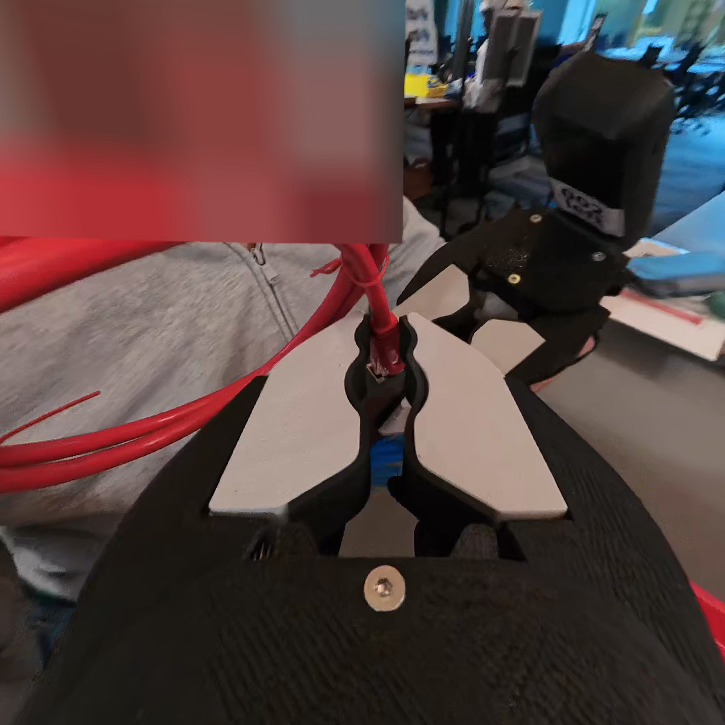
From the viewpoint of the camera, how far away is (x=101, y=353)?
210mm

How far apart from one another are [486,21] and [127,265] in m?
2.370

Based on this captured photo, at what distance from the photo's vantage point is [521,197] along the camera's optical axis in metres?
2.749

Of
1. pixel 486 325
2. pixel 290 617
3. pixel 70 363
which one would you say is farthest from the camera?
pixel 70 363

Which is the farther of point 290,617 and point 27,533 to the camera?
point 27,533

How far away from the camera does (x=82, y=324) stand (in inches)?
7.98

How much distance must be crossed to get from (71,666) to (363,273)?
0.096m

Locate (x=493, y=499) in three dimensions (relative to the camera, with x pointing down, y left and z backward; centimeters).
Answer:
(2.5, -2.4, -6.6)

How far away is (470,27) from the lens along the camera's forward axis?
151.6cm

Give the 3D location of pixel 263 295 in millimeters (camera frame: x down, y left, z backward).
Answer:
(-52, 74, -278)

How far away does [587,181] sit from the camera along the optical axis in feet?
0.455

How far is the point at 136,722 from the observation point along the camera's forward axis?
0.044 meters

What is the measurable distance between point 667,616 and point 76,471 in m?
0.156

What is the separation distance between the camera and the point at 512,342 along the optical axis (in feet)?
0.560

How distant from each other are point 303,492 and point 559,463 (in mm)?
51

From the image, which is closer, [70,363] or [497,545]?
[497,545]

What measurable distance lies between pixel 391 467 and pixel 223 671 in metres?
0.183

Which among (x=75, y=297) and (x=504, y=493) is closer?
(x=504, y=493)

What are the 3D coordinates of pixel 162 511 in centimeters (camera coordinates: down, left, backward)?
(2.6, 3.5, -6.8)

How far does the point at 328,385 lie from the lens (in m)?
0.093

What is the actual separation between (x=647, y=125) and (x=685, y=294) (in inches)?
21.13

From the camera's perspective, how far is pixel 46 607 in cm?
21.8

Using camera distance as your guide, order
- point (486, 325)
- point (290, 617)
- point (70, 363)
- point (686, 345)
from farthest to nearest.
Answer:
point (686, 345), point (70, 363), point (486, 325), point (290, 617)
